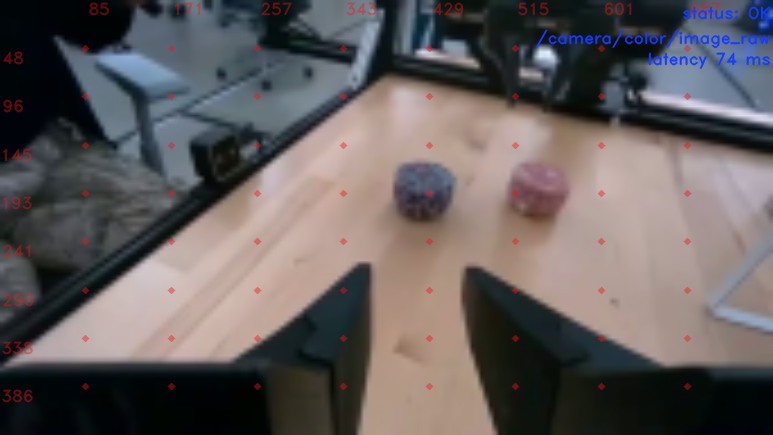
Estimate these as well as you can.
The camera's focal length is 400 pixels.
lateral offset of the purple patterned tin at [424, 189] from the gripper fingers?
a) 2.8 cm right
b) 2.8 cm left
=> a)
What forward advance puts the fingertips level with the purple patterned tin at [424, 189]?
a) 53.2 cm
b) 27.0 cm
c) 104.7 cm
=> b)
